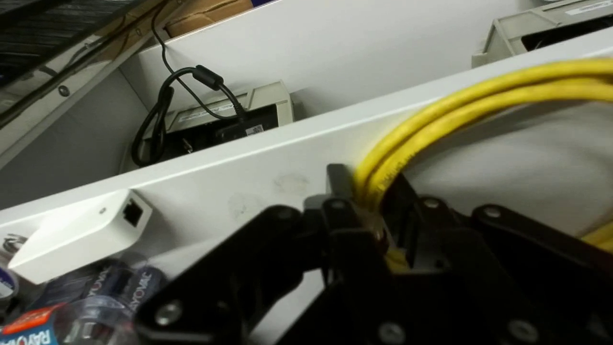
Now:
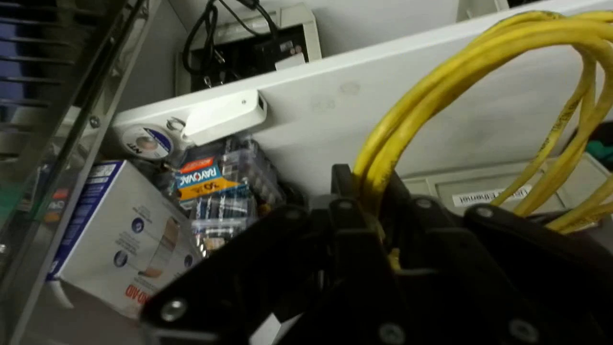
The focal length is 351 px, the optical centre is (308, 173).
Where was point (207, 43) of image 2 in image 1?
[156, 131]
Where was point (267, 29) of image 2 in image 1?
[233, 112]
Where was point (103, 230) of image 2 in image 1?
out of view
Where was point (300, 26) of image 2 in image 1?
[272, 106]
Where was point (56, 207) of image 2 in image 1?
out of view
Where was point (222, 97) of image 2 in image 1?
[84, 202]
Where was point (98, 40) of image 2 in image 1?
out of view
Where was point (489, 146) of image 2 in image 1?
hidden
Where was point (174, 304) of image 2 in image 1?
on the gripper
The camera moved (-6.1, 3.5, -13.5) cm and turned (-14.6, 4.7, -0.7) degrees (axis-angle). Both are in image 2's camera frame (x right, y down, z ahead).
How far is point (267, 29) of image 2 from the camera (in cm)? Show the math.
Same point in image 1: (233, 112)
Lens distortion: small
With the camera's turn undone = (233, 112) rotated by (14.6, -4.7, 0.7) degrees = (196, 9)
Disparity in x = 196 − 267 = -71 px
Pixels from centre = 196 − 308 = -112 px
Depth = (focal length × move right − pixels from centre × move ahead) ÷ disparity = (351 × (-6.1) − (-112) × (-13.5)) ÷ (-71) = (-2141.1 − 1512) ÷ (-71) = -3653.1 ÷ (-71) = 51.5 cm
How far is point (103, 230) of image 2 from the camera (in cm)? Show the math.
Same point in image 1: out of view, so can't triangulate
Depth ≈ 30.2 cm
